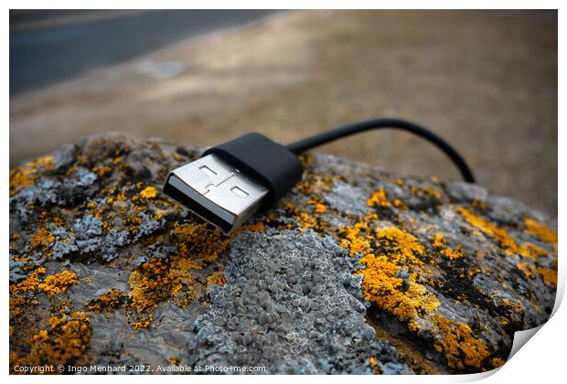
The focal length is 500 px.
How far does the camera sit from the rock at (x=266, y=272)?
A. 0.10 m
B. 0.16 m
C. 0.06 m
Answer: C.
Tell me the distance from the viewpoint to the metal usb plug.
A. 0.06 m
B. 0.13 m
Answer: A.
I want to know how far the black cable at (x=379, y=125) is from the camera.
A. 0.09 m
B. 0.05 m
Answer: A.
